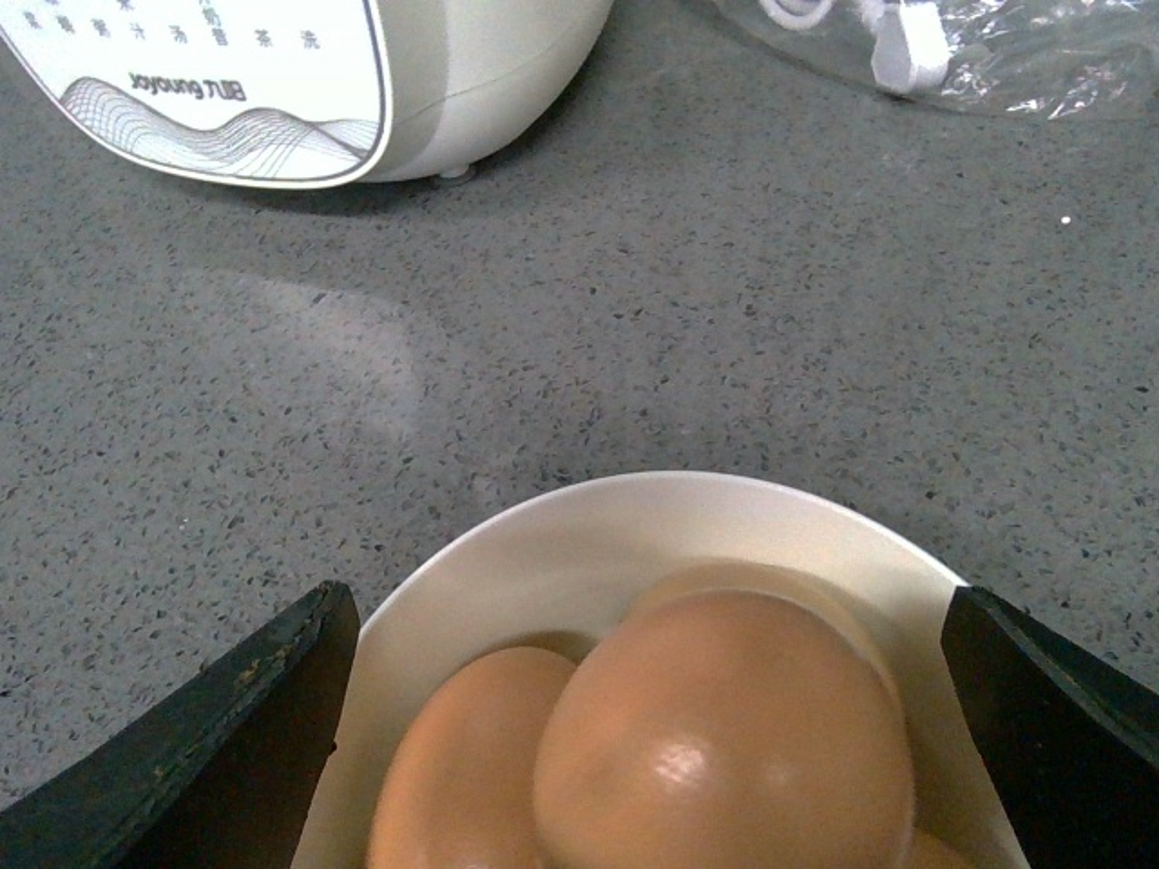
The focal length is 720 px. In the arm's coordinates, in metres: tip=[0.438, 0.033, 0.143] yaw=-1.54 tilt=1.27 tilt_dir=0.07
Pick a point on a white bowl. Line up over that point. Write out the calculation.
White bowl: pixel (553, 571)
Where the gripper would land: (641, 642)
Offset right in the image ≈ -0.015 m
Offset up in the image ≈ 0.021 m
Image right, in the arm's axes = (cos(yaw), sin(yaw)) = (cos(-1.54), sin(-1.54)) = (0.031, -1.000)
Image up, in the arm's axes = (-sin(yaw), cos(yaw)) = (1.000, 0.031)
Move = offset right · image right + offset up · image up = -0.015 · (0.031, -1.000) + 0.021 · (1.000, 0.031) = (0.021, 0.016) m
New position = tip + move = (0.438, 0.033) + (0.021, 0.016) = (0.459, 0.049) m
Distance to move = √(0.021² + 0.016²) = 0.026 m
Lined up before moving (within 0.02 m)? 0.026 ≥ 0.02, so no
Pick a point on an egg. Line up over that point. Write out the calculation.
Egg: pixel (721, 734)
Where the gripper would land: (641, 642)
Offset right in the image ≈ 0.011 m
Offset up in the image ≈ -0.016 m
Image right, in the arm's axes = (cos(yaw), sin(yaw)) = (cos(-1.54), sin(-1.54)) = (0.031, -1.000)
Image up, in the arm's axes = (-sin(yaw), cos(yaw)) = (1.000, 0.031)
Move = offset right · image right + offset up · image up = 0.011 · (0.031, -1.000) + (-0.016) · (1.000, 0.031) = (-0.016, -0.011) m
New position = tip + move = (0.438, 0.033) + (-0.016, -0.011) = (0.422, 0.022) m
Distance to move = √((-0.016)² + (-0.011)²) = 0.019 m
Lined up before moving (within 0.02 m)? 0.019 < 0.02, so yes
